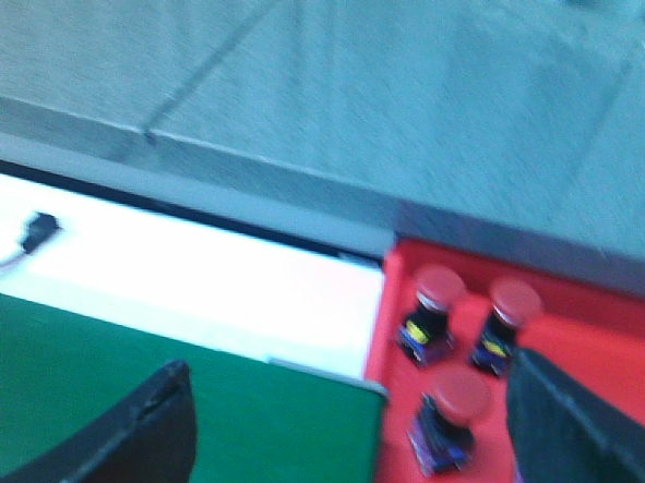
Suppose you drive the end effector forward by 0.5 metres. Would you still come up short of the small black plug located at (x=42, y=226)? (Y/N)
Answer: N.
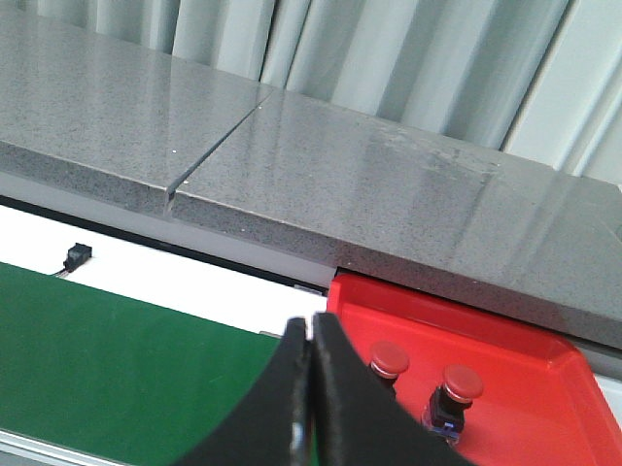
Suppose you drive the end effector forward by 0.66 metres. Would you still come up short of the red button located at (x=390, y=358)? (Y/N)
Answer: N.
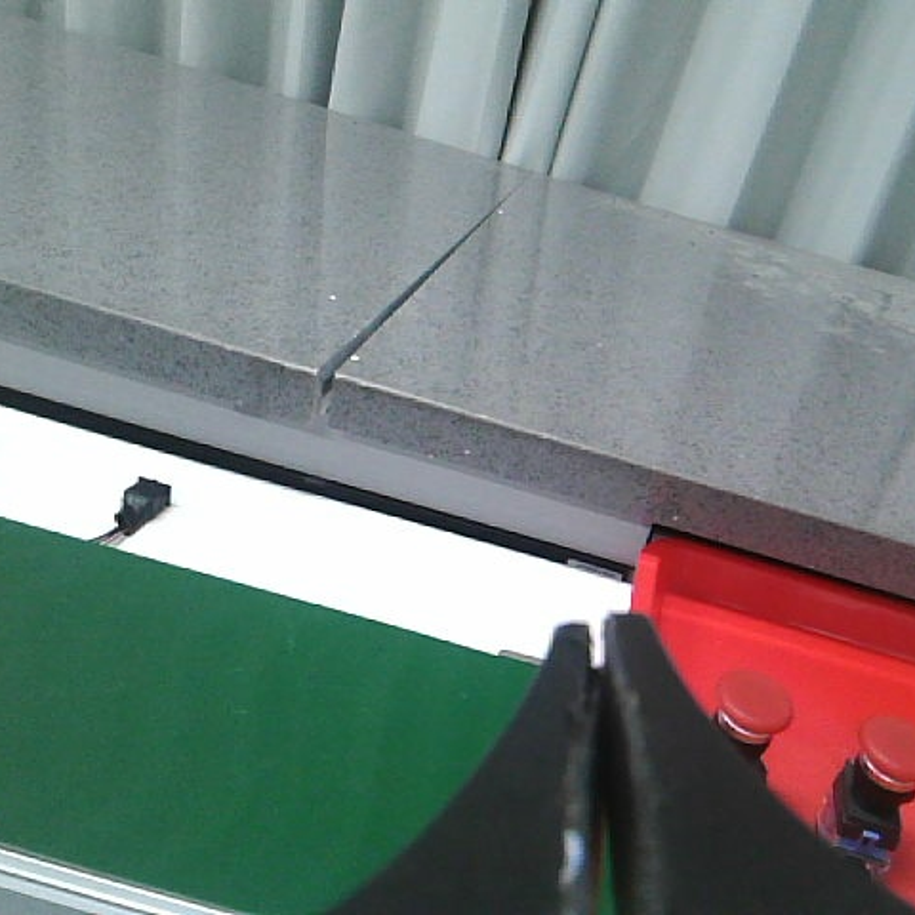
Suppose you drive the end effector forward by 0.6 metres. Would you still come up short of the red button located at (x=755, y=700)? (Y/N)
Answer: N.
